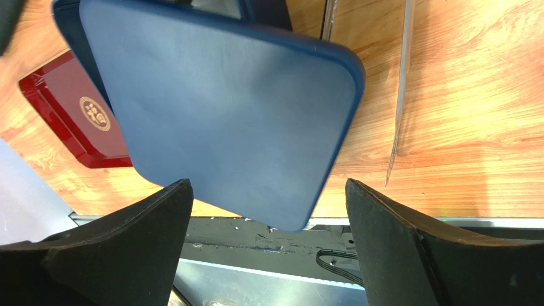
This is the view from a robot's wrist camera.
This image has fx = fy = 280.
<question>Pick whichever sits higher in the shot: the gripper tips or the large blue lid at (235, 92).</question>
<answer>the large blue lid at (235, 92)</answer>
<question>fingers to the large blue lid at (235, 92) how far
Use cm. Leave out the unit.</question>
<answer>6.5</answer>
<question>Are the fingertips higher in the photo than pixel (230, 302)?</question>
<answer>yes</answer>
